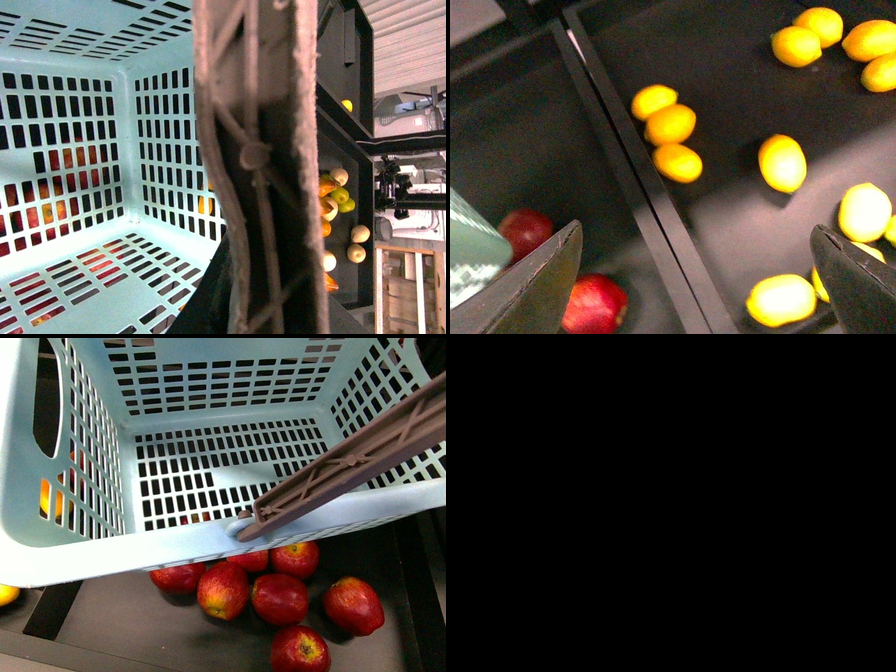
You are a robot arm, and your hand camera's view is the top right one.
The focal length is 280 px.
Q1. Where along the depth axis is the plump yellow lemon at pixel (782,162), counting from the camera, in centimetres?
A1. about 38.8 centimetres

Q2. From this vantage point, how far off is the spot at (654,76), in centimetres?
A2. about 56.4 centimetres

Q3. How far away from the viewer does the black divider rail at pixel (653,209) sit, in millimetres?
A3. about 393 millimetres

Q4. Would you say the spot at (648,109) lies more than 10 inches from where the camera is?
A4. yes

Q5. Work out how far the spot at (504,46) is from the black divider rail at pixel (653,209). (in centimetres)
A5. about 50.2 centimetres

